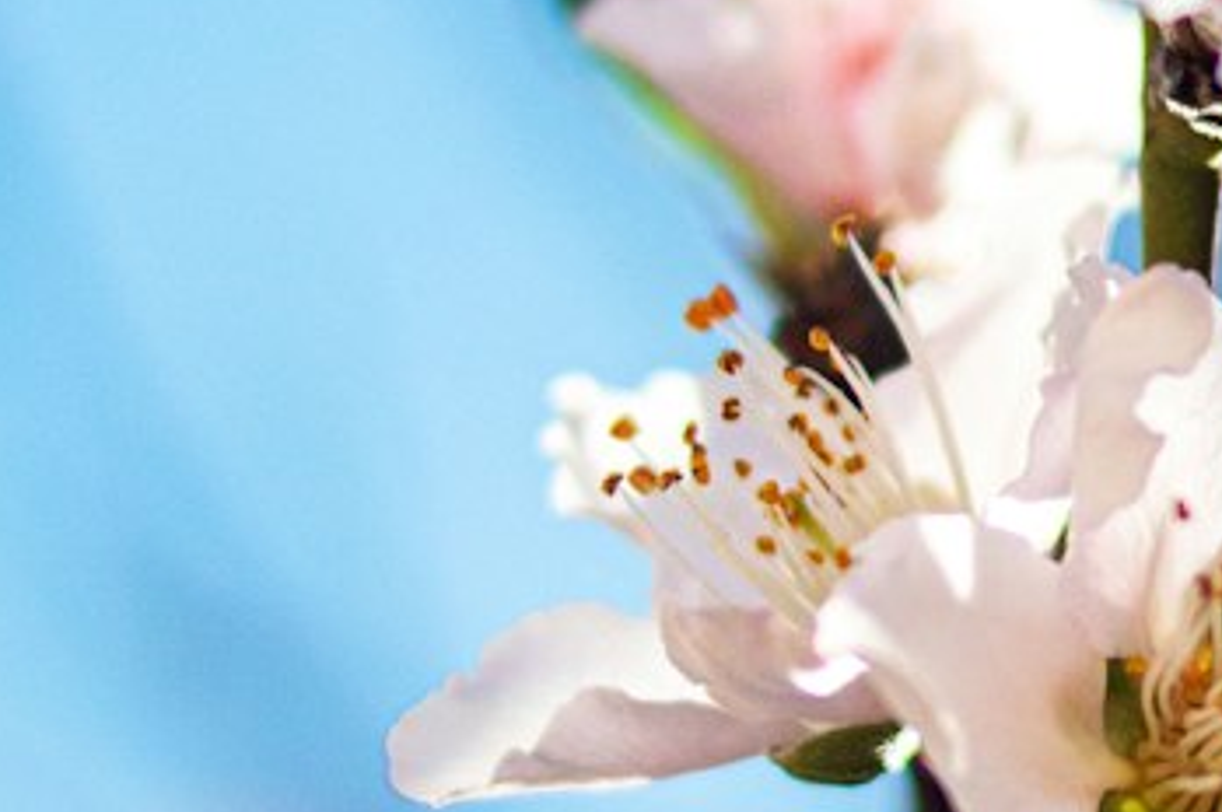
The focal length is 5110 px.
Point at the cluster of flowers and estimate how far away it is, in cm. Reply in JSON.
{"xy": [1104, 407], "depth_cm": 16.5}
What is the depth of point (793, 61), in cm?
21.2
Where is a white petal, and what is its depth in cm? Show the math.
Location: (575, 715)
Edge pixels: (390, 736), (817, 705)
Apparent size = √((817 - 390)² + (736 - 705)²) = 428 px
Real size ≈ 1.5 cm
Distance from the camera = focal length × real size / apparent size = 5110 × 1.5 / 428 = 17.9 cm
